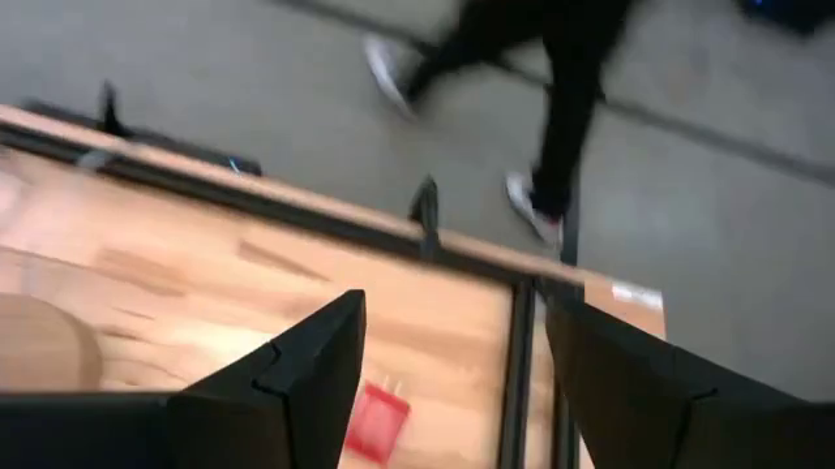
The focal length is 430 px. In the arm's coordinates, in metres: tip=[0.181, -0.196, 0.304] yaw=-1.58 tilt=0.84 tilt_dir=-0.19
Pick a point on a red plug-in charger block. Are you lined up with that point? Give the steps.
Red plug-in charger block: at (381, 409)
Where the gripper would land if it went straight down: (358, 408)
Error right in the picture ≈ 0.019 m
Error up in the picture ≈ -0.001 m
Picture right, in the arm's axes = (cos(yaw), sin(yaw)) = (cos(-1.58), sin(-1.58)) = (-0.009, -1.000)
Picture up, in the arm's axes = (-sin(yaw), cos(yaw)) = (1.000, -0.009)
Move = error right × picture right + error up × picture up = 0.019 × (-0.009, -1.000) + (-0.001) × (1.000, -0.009) = (-0.001, -0.019) m
Target = tip + move = (0.181, -0.196) + (-0.001, -0.019) = (0.180, -0.215) m
Length of the move = √((-0.001)² + (-0.019)²) = 0.019 m
Lined up (within 0.02 m)? 0.019 < 0.02, so yes
